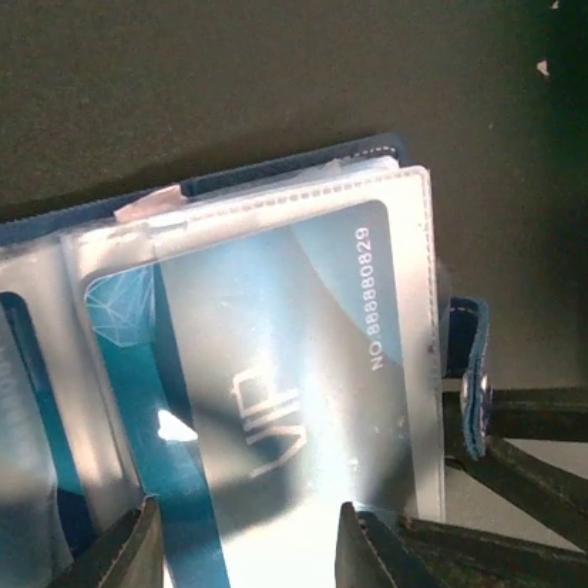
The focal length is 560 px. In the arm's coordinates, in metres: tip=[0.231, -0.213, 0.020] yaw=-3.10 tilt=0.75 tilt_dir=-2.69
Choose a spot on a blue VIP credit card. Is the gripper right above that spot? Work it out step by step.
Blue VIP credit card: at (288, 370)
Spot straight below the gripper: (239, 533)
Error right in the picture ≈ 0.008 m
Error up in the picture ≈ 0.029 m
Picture right, in the arm's axes = (cos(yaw), sin(yaw)) = (cos(-3.10), sin(-3.10)) = (-0.999, -0.042)
Picture up, in the arm's axes = (-sin(yaw), cos(yaw)) = (0.042, -0.999)
Move = error right × picture right + error up × picture up = 0.008 × (-0.999, -0.042) + 0.029 × (0.042, -0.999) = (-0.007, -0.029) m
New position = tip + move = (0.231, -0.213) + (-0.007, -0.029) = (0.224, -0.242) m
Length of the move = √((-0.007)² + (-0.029)²) = 0.030 m
Lined up (within 0.02 m)? 0.030 ≥ 0.02, so no
